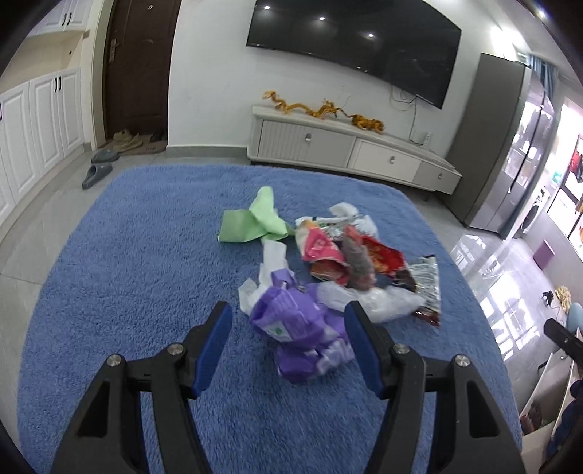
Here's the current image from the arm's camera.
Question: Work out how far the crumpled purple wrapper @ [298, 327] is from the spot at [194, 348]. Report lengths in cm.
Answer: 6.5

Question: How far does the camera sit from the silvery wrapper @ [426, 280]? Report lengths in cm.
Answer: 20.6

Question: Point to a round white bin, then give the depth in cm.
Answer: not in view

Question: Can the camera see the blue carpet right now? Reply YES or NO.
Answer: YES

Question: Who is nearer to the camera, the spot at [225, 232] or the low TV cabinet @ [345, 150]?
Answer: spot at [225, 232]

